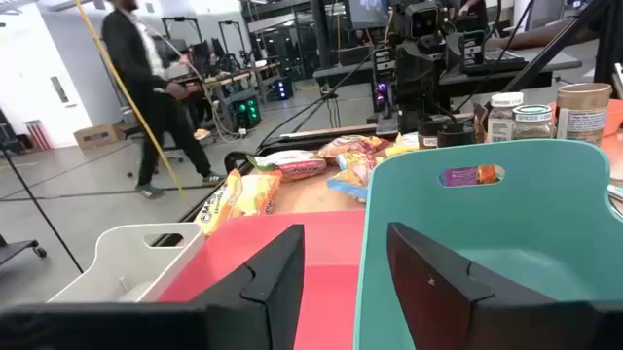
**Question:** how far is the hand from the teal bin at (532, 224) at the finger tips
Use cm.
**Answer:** 27.9 centimeters.

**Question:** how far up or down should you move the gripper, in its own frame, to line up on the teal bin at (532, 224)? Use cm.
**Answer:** Down 8.9 centimeters.

